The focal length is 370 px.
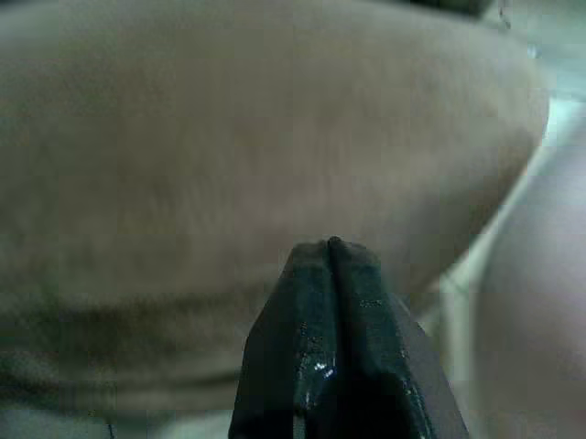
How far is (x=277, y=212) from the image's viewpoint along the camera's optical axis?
0.706ft

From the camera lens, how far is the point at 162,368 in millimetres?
239

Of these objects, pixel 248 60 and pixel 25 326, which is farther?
pixel 248 60

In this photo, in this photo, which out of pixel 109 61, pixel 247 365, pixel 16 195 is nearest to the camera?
pixel 247 365

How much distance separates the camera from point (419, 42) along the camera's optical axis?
347mm

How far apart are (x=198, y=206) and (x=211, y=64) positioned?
0.12 metres

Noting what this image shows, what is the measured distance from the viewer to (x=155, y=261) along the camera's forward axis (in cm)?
19.7

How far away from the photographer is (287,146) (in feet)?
0.77

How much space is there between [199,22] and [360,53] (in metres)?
0.14

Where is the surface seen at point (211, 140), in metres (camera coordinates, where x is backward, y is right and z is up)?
(-0.225, -0.051, 0.049)

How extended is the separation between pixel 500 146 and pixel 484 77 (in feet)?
0.26

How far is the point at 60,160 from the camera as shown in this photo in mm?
206

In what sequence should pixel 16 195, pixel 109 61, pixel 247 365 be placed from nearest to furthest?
pixel 247 365
pixel 16 195
pixel 109 61

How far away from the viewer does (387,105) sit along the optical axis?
0.891ft

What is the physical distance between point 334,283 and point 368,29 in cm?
34.2

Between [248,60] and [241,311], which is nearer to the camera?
[241,311]

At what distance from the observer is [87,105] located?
229mm

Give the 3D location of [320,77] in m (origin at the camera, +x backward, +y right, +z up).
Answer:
(-0.276, 0.018, 0.107)

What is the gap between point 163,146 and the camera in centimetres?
21.8

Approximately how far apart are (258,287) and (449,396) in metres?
0.16

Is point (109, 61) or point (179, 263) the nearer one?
point (179, 263)

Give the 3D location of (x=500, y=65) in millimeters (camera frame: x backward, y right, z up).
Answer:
(-360, 198, 152)

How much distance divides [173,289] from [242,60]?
17.5 cm
